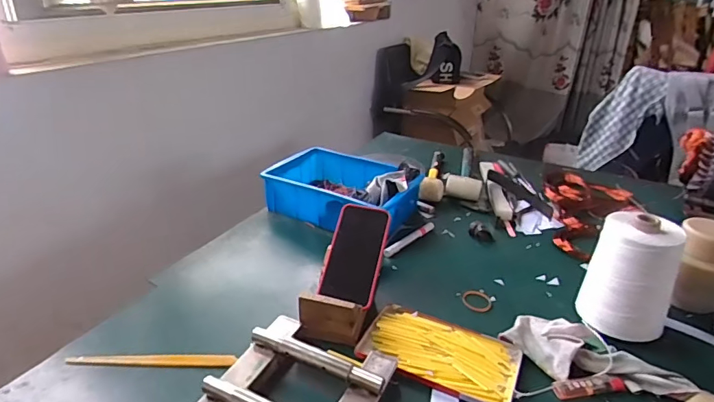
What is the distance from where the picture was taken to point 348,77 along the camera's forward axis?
1890 mm

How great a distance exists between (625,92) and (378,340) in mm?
1347

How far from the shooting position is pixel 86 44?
1.042 meters

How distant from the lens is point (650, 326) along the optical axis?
65.6cm

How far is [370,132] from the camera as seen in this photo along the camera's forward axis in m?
2.070

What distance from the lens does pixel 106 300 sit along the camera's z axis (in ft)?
3.862

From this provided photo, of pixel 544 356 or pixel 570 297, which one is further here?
pixel 570 297

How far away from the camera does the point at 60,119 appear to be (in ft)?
3.472

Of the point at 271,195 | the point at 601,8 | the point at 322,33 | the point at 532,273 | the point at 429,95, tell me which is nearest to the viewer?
the point at 532,273

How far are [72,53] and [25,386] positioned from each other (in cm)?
75.1

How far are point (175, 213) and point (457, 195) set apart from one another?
2.618 ft

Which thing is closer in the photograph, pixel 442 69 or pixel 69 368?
pixel 69 368

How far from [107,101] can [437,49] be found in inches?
51.56

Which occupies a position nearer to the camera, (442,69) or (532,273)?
(532,273)

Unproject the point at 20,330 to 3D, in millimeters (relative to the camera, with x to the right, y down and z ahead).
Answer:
(-718, 276, 996)

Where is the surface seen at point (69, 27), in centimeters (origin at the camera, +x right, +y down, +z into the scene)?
(-62.0, -37.5, 99.7)

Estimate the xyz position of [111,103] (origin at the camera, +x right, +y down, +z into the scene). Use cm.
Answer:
(-60.8, -24.0, 114.9)

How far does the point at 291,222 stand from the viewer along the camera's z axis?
36.41 inches

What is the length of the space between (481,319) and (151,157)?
0.959 meters

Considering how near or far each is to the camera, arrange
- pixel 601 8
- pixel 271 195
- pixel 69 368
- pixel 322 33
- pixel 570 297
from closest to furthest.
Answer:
pixel 69 368, pixel 570 297, pixel 271 195, pixel 322 33, pixel 601 8

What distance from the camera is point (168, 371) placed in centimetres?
58.0

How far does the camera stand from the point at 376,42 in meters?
1.944

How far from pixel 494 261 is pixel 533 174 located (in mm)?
422
